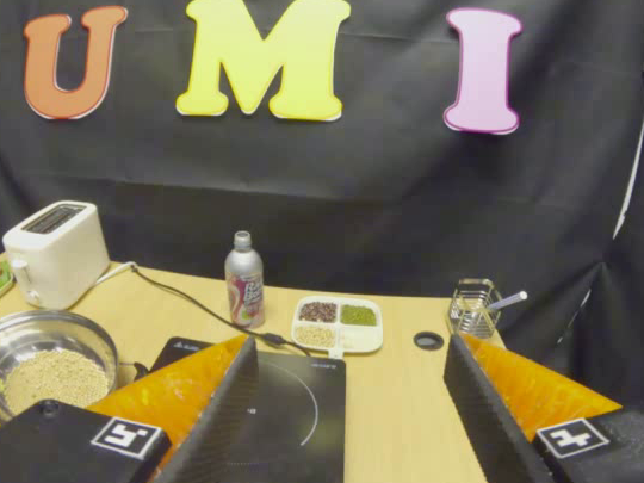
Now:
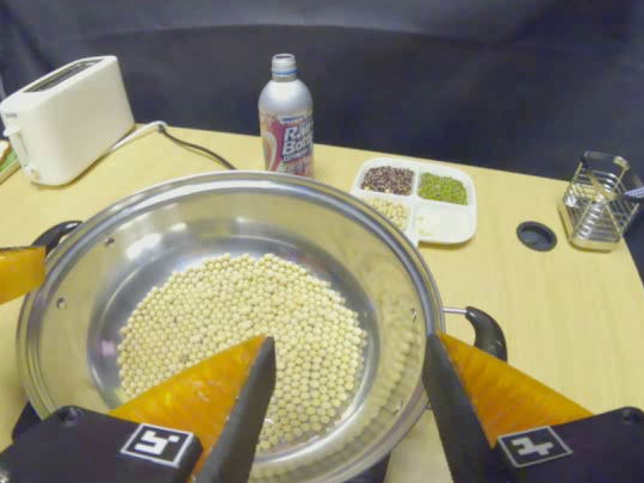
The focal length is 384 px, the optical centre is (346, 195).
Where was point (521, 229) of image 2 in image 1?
[417, 337]
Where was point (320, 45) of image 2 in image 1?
[260, 207]
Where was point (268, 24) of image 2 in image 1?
[218, 188]
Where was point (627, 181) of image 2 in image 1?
[493, 296]
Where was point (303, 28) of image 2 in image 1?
[246, 193]
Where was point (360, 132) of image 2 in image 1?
[296, 273]
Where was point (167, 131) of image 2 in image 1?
[139, 271]
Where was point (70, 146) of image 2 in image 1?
[66, 281]
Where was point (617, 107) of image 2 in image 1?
[495, 233]
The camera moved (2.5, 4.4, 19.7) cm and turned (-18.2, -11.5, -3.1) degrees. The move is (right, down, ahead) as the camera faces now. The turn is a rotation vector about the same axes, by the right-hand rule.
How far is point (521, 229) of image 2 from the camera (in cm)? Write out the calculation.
Same point in image 1: (417, 337)
Lens distortion: too large to triangulate
Depth by eye: about 42.9 cm
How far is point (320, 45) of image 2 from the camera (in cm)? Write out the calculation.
Same point in image 1: (260, 207)
Lens distortion: too large to triangulate
Depth by eye: about 58.1 cm
